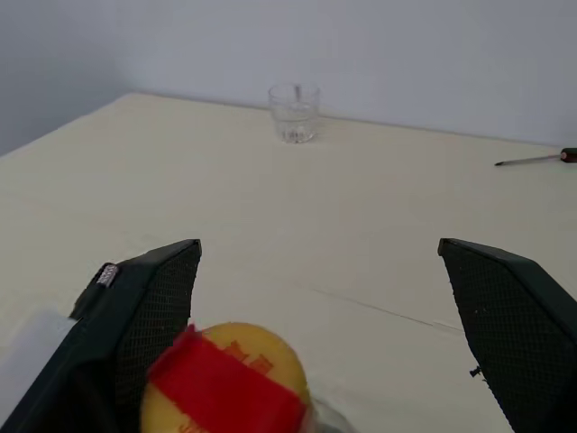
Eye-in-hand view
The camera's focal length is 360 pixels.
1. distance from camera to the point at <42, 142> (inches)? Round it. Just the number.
26
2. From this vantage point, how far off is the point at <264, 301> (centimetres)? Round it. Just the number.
34
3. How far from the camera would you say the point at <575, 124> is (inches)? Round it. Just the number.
19
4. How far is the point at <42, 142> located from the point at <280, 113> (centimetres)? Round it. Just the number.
45
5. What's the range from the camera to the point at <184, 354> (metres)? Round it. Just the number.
0.08
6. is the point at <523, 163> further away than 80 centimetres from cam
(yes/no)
no
